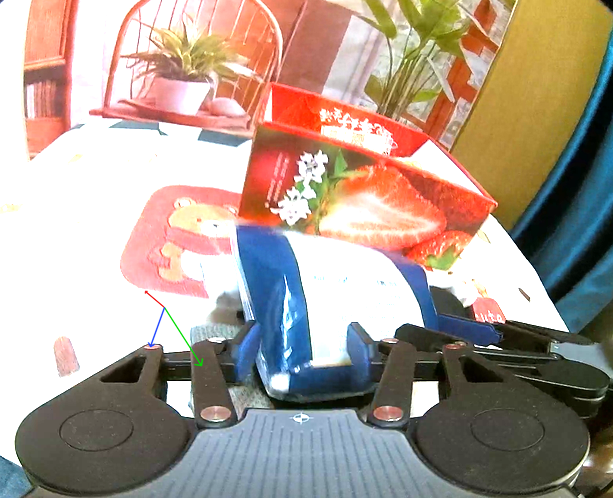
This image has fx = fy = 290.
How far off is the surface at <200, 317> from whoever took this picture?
Roughly 232 millimeters from the viewpoint.
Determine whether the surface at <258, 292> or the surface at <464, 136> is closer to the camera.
The closer one is the surface at <258, 292>.
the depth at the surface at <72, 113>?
Maybe 535 millimeters.
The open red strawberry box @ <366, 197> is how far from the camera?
Maybe 308 millimeters.
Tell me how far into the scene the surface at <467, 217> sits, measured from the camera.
331 millimeters.
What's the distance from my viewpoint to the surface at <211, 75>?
The surface at <211, 75> sits about 564 millimeters away.
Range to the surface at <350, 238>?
345 millimeters, roughly.
